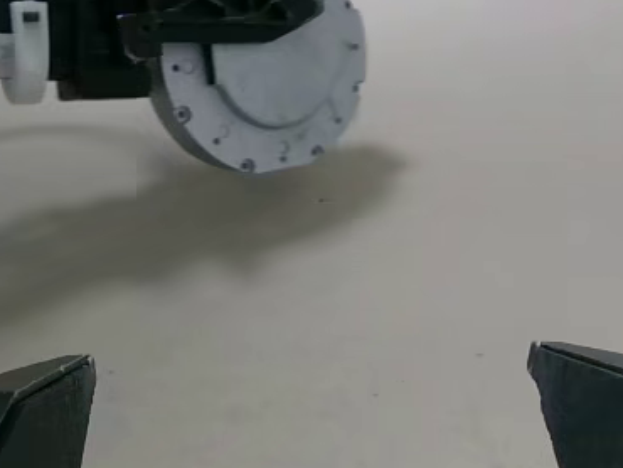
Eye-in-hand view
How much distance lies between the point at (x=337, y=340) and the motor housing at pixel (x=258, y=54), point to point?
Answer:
Approx. 11.0 cm.
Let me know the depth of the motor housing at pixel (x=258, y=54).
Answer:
Approx. 25.3 cm.
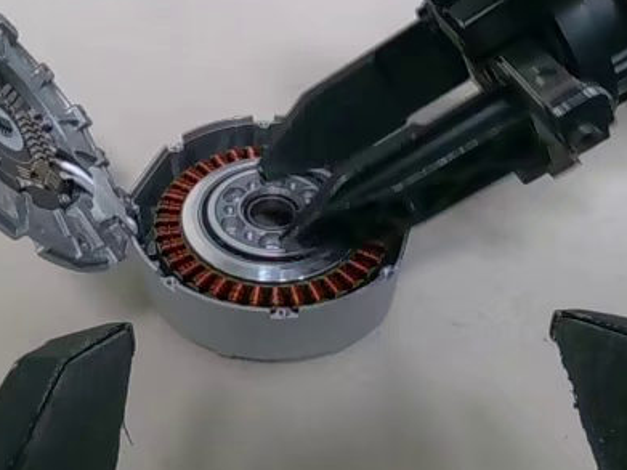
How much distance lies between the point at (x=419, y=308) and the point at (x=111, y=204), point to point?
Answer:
Approx. 10.2 cm.
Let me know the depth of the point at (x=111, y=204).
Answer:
Approx. 17.2 cm.
